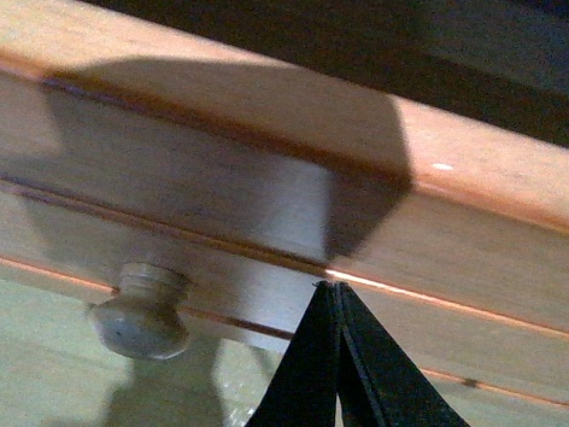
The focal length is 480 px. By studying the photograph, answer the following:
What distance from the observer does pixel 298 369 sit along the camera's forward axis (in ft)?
0.243

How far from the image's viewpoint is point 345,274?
97 millimetres

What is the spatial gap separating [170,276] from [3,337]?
0.378 metres

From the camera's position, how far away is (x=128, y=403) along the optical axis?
0.418 meters

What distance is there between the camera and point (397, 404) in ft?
0.222

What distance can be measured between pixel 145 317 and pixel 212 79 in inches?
2.77

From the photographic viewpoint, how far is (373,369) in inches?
2.92

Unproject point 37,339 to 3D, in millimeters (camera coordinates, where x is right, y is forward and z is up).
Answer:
(-214, 421, -109)

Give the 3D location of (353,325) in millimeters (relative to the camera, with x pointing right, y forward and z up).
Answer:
(12, 82, -19)

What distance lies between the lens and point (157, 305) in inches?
4.58

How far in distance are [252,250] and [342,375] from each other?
0.030 meters

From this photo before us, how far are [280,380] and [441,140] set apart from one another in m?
0.042

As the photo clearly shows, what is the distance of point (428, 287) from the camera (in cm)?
9.2

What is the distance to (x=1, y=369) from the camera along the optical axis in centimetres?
40.8

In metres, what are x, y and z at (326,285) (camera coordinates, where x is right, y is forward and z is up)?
(0.007, 0.084, -0.012)

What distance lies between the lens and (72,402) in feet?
1.345
